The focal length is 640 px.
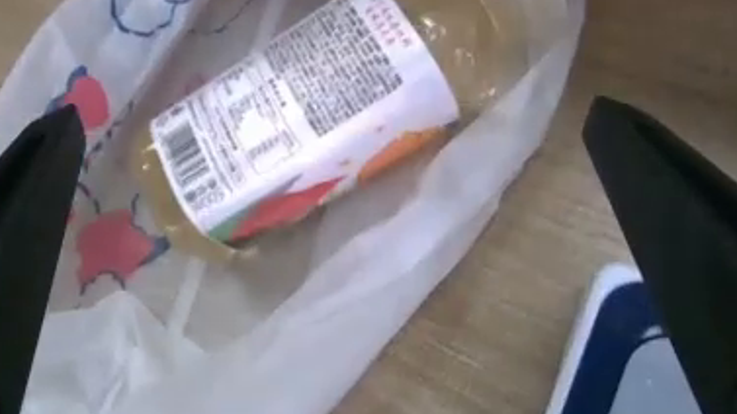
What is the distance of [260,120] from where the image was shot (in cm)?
23.3

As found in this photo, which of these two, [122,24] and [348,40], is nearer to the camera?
[348,40]

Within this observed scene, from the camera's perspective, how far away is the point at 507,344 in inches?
10.01

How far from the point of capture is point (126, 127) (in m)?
0.295

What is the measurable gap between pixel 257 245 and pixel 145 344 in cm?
6.5

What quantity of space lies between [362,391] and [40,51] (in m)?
0.208

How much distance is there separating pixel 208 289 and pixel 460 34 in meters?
0.157

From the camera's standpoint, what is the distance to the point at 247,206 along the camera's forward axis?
23.9 cm

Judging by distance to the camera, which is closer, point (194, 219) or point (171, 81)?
point (194, 219)

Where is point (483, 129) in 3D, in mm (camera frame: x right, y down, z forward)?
(42, -29, 242)

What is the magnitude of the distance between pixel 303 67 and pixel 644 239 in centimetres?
15.3

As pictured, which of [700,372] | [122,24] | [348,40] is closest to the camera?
[700,372]

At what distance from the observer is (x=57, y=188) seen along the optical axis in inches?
3.97

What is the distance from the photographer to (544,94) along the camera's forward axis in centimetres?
24.4

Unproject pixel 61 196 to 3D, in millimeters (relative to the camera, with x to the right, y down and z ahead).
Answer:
(-52, -2, 103)

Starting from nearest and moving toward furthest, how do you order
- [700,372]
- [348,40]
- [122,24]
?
[700,372] → [348,40] → [122,24]

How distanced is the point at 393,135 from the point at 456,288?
0.069 m

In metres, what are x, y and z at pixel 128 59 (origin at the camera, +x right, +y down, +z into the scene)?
(-0.114, -0.070, 0.288)

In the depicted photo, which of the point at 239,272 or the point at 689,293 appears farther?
the point at 239,272

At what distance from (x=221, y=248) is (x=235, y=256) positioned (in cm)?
3.2

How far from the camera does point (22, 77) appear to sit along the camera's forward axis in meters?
0.269

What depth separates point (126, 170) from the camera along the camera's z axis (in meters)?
0.305

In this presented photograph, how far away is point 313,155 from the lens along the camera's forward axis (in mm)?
233
